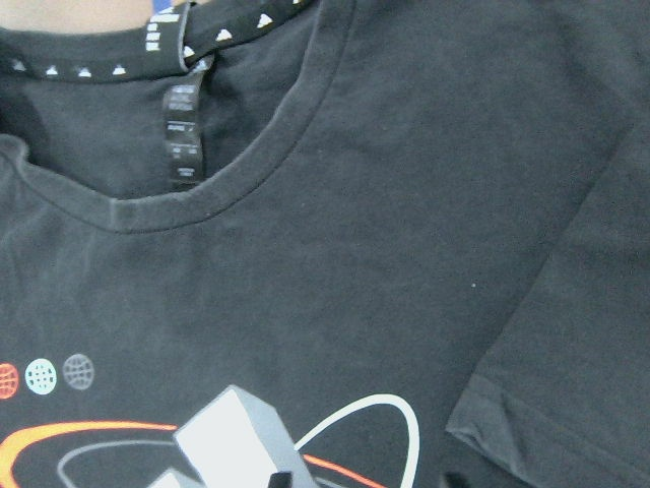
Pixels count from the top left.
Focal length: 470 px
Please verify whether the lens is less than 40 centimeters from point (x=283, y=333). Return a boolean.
True
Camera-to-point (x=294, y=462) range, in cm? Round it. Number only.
20
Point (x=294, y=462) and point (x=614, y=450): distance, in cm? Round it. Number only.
12
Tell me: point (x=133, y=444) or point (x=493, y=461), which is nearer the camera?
point (x=493, y=461)
